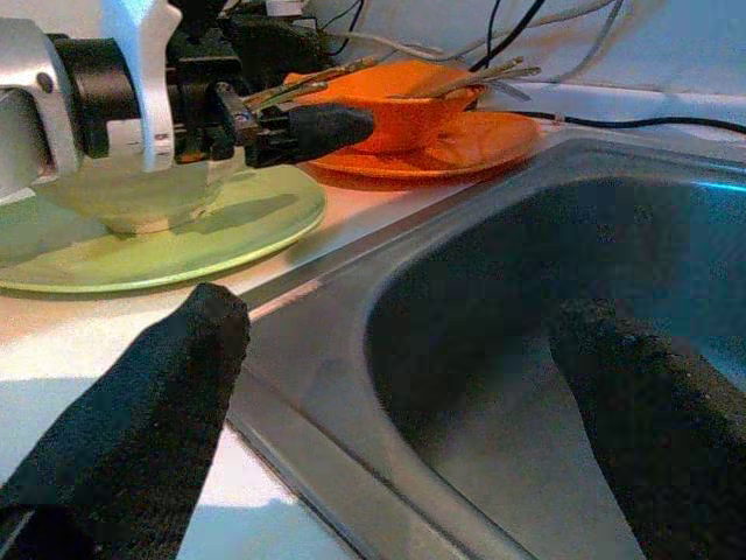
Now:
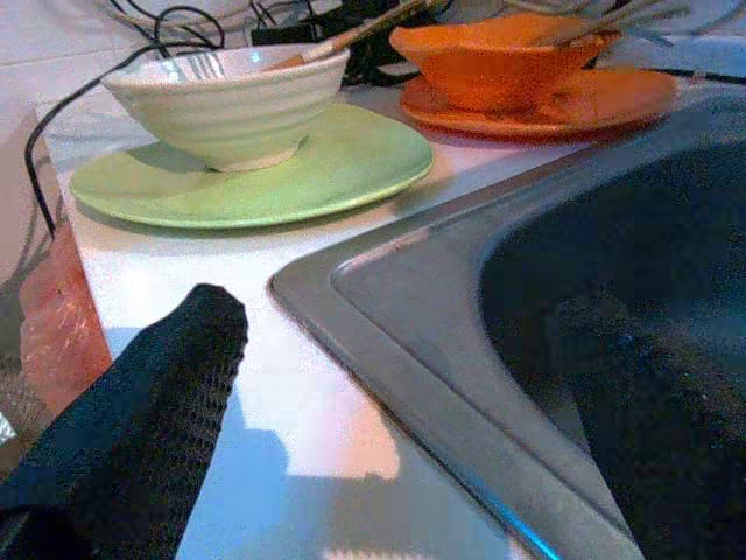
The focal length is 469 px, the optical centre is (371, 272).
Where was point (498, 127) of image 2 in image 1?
[388, 170]
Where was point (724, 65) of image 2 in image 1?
[579, 110]
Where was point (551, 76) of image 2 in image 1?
[433, 122]
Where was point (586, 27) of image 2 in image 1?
[455, 83]
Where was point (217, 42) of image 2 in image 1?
hidden
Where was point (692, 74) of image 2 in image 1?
[554, 117]
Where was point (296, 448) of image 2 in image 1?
hidden
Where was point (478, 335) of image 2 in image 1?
[363, 383]
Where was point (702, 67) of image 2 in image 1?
[561, 111]
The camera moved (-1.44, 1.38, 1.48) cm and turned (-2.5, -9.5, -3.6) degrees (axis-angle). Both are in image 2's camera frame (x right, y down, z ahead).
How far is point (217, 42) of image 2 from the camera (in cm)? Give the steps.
Same point in image 1: hidden, so can't triangulate
Depth by eye ≈ 68.8 cm
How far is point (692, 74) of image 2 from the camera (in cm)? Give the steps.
Same point in image 1: (554, 117)
Lens distortion: small
Corrected for the turn = (554, 117) rotated by (2.5, 9.5, 3.6) degrees = (666, 95)
Shift in x = 666 − 692 = -26 px
Pixels from centre = 666 − 371 = 295 px
Depth = (focal length × move right − pixels from centre × move ahead) / shift = (469 × (-1.44) − 295 × 1.48) / (-26) = (-675.36 − 436.6) / (-26) = -1111.96 / (-26) = 42.8 cm
